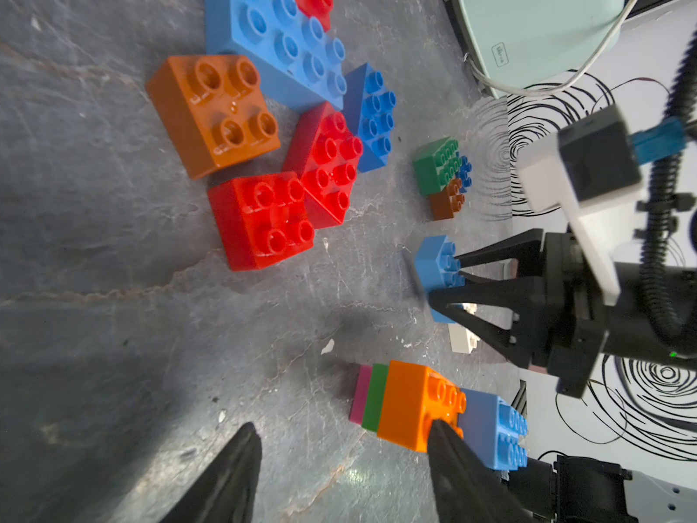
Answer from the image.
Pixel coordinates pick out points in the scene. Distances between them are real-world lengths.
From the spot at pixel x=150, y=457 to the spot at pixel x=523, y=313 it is 20.0 cm.
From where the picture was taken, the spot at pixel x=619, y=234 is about 16.9 cm away.
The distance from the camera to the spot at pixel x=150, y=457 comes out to 9.2 cm.
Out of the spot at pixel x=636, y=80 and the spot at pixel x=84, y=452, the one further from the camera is the spot at pixel x=636, y=80.
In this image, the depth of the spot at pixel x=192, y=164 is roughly 10.2 cm.
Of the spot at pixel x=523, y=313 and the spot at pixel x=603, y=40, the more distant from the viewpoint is the spot at pixel x=603, y=40.
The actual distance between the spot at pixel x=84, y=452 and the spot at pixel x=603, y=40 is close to 53.9 cm.
